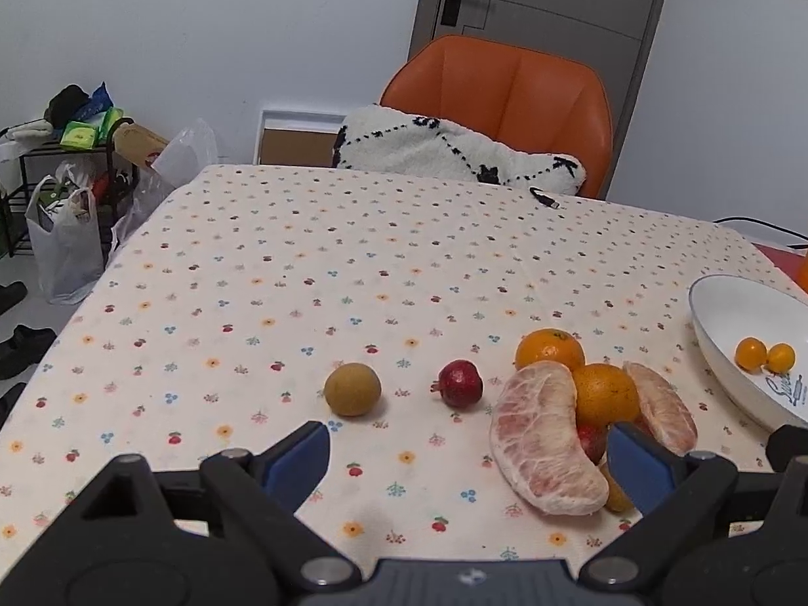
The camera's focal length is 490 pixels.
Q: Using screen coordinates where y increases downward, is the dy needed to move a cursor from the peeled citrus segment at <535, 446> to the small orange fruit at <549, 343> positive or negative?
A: negative
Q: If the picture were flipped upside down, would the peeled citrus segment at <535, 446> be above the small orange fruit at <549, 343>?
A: yes
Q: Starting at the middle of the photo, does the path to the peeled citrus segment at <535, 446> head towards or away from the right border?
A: towards
